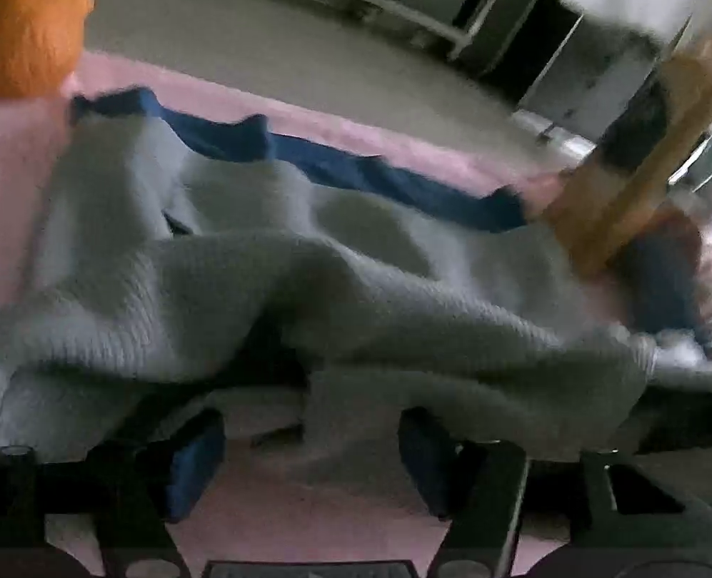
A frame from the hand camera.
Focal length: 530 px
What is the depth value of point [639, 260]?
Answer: The depth of point [639, 260] is 487 millimetres.
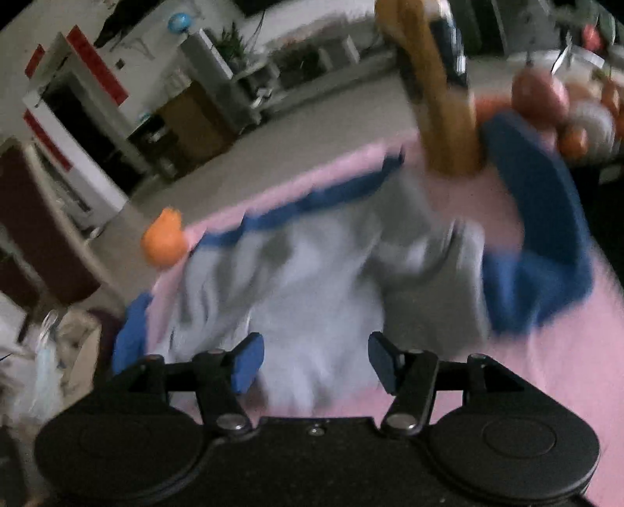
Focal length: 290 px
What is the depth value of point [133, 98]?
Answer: The depth of point [133, 98] is 1876 millimetres.
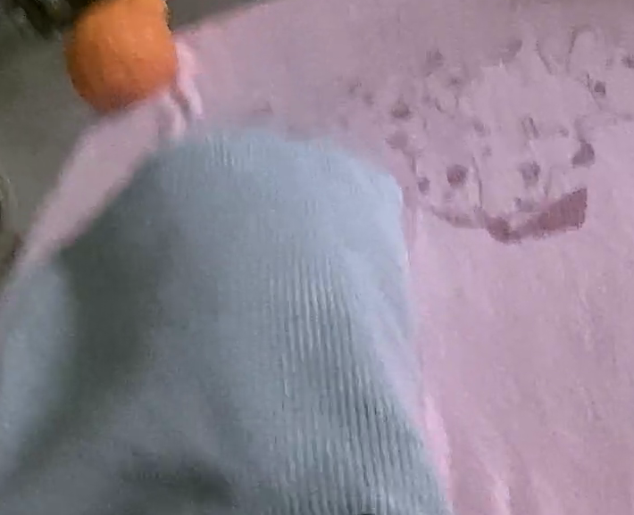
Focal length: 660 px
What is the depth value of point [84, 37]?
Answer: The depth of point [84, 37] is 517 millimetres.
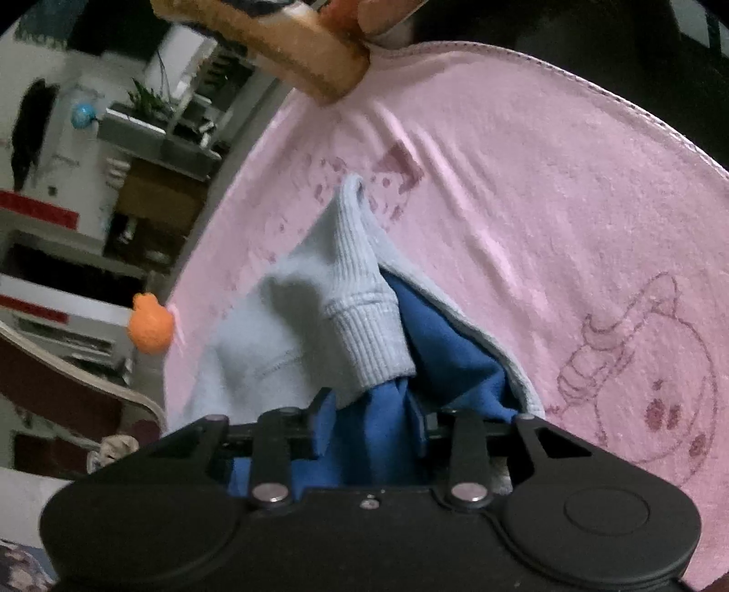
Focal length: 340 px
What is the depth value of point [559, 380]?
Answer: The depth of point [559, 380] is 127 millimetres.
